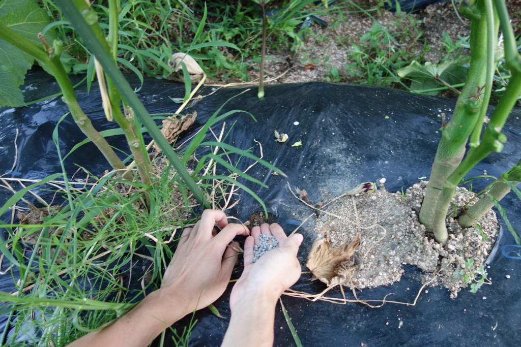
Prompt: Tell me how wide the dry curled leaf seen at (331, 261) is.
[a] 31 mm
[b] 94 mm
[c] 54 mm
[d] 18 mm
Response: [b]

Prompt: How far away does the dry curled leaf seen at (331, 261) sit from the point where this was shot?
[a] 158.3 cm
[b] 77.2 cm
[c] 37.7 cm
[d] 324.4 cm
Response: [b]

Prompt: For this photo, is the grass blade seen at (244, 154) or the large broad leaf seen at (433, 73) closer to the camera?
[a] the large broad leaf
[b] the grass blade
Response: [b]

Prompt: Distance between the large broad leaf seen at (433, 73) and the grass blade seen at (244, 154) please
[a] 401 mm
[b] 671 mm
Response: [b]

